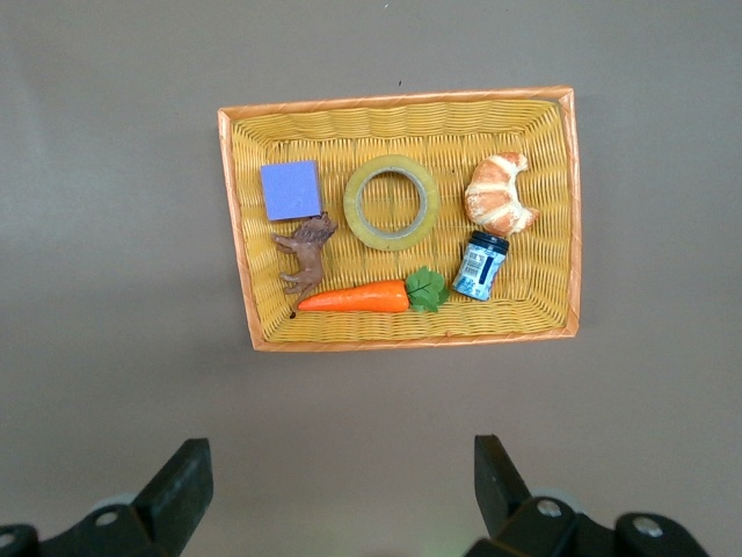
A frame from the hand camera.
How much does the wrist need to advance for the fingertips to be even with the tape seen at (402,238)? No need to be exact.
38 centimetres.

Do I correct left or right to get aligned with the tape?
Right.

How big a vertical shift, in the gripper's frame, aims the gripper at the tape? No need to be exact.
Up: 7 centimetres.

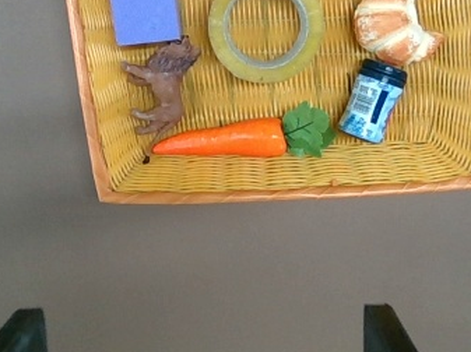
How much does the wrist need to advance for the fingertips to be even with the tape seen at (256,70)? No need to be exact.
38 centimetres.

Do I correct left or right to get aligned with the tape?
Right.

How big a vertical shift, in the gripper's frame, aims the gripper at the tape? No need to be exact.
Up: 6 centimetres.

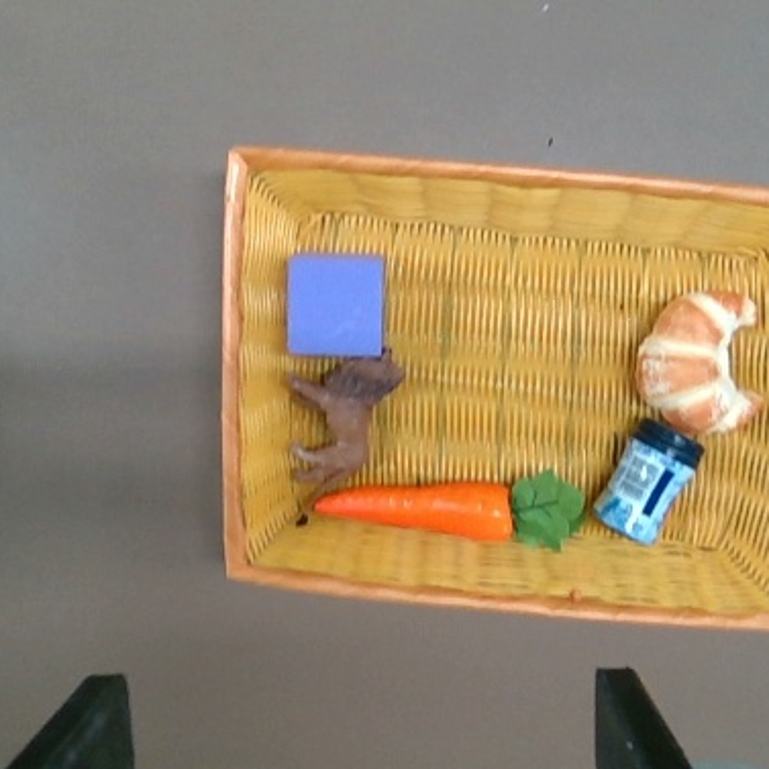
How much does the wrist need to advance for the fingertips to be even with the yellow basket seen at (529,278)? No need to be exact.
40 centimetres.

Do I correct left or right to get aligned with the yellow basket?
Right.

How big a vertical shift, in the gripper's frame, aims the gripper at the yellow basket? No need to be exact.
Up: 10 centimetres.

